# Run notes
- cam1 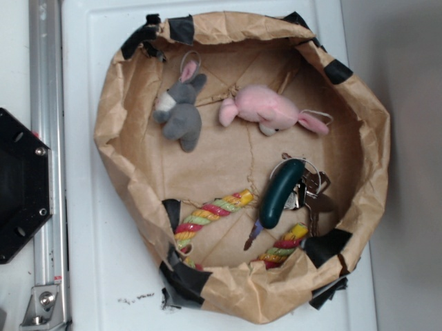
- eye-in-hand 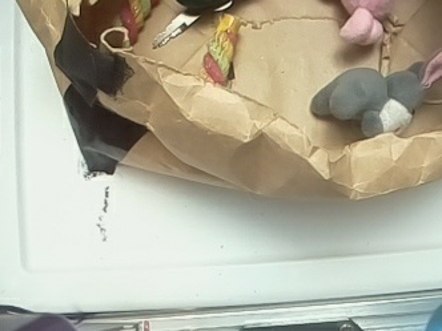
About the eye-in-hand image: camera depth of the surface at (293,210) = 27 centimetres
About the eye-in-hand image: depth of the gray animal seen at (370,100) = 24 centimetres
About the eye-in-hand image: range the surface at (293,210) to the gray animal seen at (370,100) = 8 centimetres
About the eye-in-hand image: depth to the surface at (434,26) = 26 centimetres
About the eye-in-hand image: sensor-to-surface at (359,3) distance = 25 centimetres
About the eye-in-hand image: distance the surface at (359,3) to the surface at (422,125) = 8 centimetres
